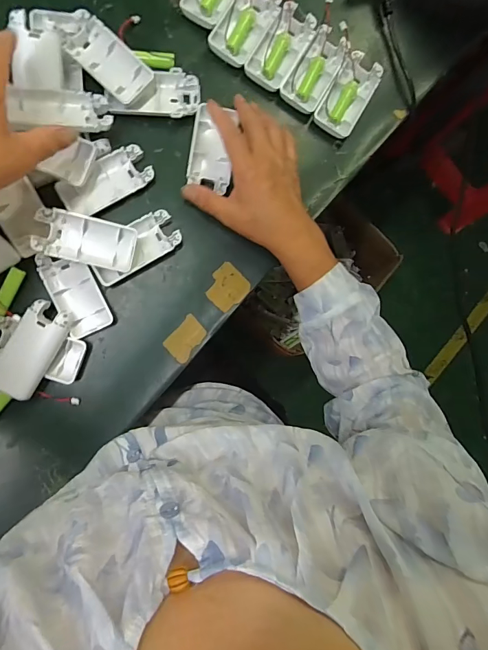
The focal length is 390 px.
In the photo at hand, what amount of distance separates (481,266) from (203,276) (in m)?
1.176

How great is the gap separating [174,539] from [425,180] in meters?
1.197

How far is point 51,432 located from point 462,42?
0.639 m

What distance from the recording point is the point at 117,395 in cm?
41.3

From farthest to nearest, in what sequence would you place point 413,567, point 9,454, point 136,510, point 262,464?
1. point 9,454
2. point 262,464
3. point 136,510
4. point 413,567

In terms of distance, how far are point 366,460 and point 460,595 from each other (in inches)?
4.25

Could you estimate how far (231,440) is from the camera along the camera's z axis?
34.2 centimetres

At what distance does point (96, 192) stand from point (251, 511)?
1.135 ft

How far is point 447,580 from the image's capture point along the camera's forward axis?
0.199 m

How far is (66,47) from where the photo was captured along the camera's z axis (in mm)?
381

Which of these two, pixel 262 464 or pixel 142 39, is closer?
pixel 262 464

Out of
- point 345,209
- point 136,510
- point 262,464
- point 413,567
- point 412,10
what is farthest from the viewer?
point 345,209

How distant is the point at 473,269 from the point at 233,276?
1140 millimetres

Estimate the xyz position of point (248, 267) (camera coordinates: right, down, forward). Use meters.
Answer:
(0.005, -0.063, 0.426)

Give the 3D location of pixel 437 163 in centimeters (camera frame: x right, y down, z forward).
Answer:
(55.3, -46.0, 110.0)

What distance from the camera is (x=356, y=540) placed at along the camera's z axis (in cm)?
23.1

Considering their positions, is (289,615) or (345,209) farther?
(345,209)

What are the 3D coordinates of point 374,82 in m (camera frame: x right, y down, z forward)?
(0.146, -0.271, 0.431)

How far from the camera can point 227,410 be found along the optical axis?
0.489 m

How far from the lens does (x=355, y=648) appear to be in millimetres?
184

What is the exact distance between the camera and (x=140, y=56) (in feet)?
1.314

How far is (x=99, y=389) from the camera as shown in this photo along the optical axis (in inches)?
16.17

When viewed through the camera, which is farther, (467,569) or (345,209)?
(345,209)
